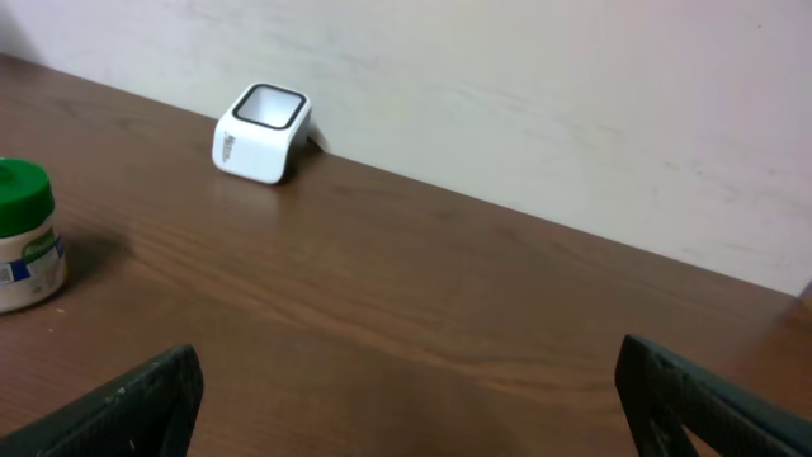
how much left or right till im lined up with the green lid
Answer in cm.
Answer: 22.7 to the left
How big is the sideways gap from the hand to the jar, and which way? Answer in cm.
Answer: 23.4 to the left
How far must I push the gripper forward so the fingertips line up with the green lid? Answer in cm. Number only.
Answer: 15.7
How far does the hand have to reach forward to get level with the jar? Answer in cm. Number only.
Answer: 15.4
